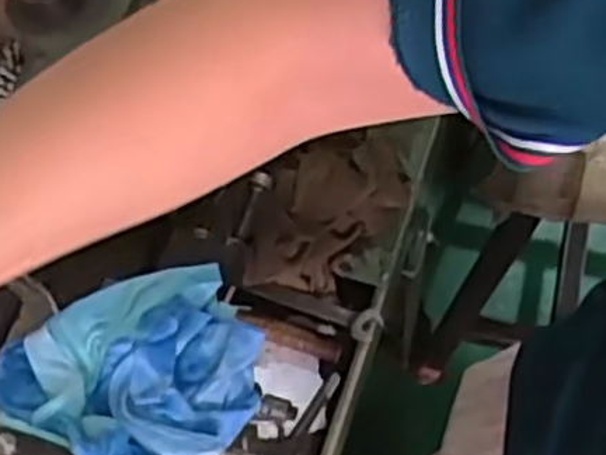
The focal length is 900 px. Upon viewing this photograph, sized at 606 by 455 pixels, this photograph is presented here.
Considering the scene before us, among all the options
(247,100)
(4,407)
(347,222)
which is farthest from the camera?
(347,222)

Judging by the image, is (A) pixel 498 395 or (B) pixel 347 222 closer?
(A) pixel 498 395

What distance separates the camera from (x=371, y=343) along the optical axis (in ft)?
2.088

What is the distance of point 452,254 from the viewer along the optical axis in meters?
1.365

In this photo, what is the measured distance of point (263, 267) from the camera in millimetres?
656

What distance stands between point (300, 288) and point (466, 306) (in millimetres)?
548

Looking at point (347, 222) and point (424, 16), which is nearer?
point (424, 16)

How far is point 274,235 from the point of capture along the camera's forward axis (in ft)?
2.089

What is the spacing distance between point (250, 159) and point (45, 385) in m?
0.188

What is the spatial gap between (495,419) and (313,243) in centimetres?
17.8

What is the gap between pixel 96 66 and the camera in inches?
11.61

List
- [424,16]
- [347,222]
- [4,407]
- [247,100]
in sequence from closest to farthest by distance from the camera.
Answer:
[424,16] → [247,100] → [4,407] → [347,222]

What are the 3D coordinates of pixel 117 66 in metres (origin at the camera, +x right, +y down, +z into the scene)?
(-0.060, -0.052, 0.293)

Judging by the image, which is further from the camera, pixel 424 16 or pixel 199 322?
pixel 199 322

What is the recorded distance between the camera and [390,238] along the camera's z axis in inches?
26.91

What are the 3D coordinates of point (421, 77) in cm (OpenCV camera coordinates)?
(3.7, -4.6, 27.6)

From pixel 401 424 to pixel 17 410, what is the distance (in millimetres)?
983

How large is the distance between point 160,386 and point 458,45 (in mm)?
248

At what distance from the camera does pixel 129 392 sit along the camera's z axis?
0.439 meters

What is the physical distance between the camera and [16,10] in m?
0.497

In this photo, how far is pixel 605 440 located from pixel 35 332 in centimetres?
28.7

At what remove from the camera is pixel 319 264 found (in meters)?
0.662

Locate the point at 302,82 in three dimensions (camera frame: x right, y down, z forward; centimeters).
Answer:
(0.0, -4.9, 30.6)
